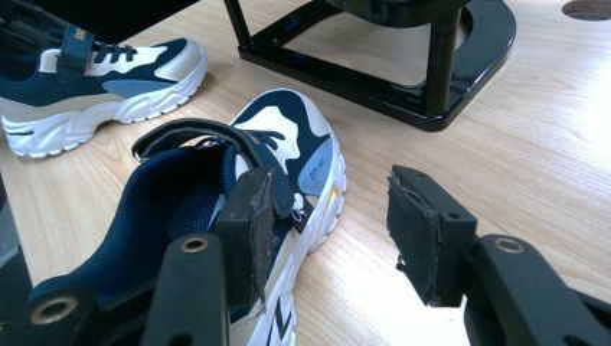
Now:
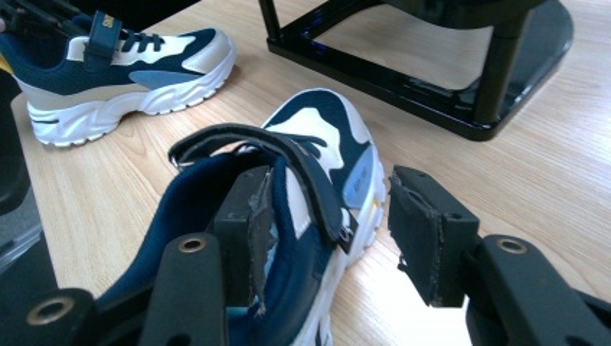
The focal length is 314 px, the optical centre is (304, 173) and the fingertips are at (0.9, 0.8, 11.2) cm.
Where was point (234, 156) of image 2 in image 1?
[195, 150]
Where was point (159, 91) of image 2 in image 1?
[133, 100]
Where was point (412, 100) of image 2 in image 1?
[372, 96]
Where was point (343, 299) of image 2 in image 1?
[308, 282]
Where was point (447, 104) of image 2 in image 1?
[403, 99]
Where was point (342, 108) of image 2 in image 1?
[301, 105]
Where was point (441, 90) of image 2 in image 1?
[399, 86]
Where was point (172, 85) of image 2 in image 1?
[145, 94]
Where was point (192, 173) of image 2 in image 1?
[152, 165]
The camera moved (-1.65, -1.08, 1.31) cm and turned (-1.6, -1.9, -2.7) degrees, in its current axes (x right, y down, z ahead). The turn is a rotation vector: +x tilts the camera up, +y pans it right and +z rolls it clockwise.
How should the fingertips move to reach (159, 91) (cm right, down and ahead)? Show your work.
Match in image 1: (133, 100)
Lens distortion: small
Corrected for the turn = (133, 100) rotated by (1.6, 1.9, 2.7) degrees = (149, 84)
Disparity in x = 149 - 159 = -10 px
Pixels from centre = 149 - 304 = -155 px
Depth = (focal length · move right - pixels from centre · move ahead) / disparity = (314 · (-1.65) - (-155) · 1.31) / (-10) = (-518.1 - (-203.05)) / (-10) = -315.05 / (-10) = 31.5 cm
Right of the camera ≈ -14.7 cm
Down from the camera ≈ -8.3 cm
Offset = (right, down, depth) - fingertips = (-14.7, -8.3, 31.5) - (0.9, 0.8, 11.2) = (-15.6, -9.1, 20.3) cm
If I closed now, would that point be between the fingertips? no
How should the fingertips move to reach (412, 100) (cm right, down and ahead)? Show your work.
Match in image 1: (372, 96)
Lens distortion: small
Corrected for the turn = (372, 96) rotated by (1.6, 1.9, 2.7) degrees = (387, 90)
Disparity in x = 387 - 412 = -25 px
Pixels from centre = 387 - 304 = 83 px
Depth = (focal length · move right - pixels from centre · move ahead) / disparity = (314 · (-1.65) - 83 · 1.31) / (-25) = (-518.1 - 108.73) / (-25) = -626.83 / (-25) = 25.1 cm
Right of the camera ≈ 8.8 cm
Down from the camera ≈ -5.9 cm
Offset = (right, down, depth) - fingertips = (8.8, -5.9, 25.1) - (0.9, 0.8, 11.2) = (7.9, -6.7, 13.9) cm
If I closed now, would that point be between the fingertips? no
